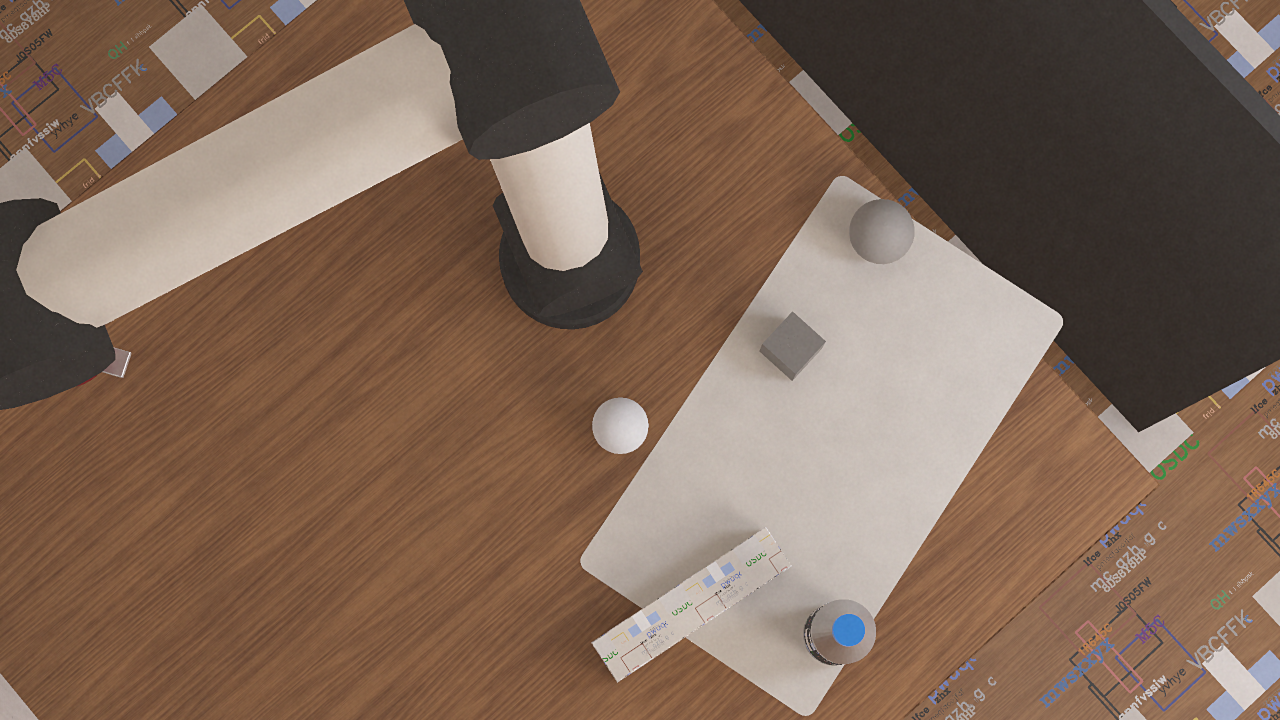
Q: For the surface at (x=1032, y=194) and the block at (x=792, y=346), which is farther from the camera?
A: surface at (x=1032, y=194)
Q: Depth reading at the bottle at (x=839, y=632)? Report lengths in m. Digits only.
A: 1.9
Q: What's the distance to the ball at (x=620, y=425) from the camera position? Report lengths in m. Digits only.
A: 2.1
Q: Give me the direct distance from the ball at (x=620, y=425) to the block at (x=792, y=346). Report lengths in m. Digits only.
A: 0.2
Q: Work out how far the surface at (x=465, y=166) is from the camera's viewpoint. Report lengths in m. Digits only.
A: 2.2
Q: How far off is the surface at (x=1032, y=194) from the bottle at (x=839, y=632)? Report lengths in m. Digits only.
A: 0.9
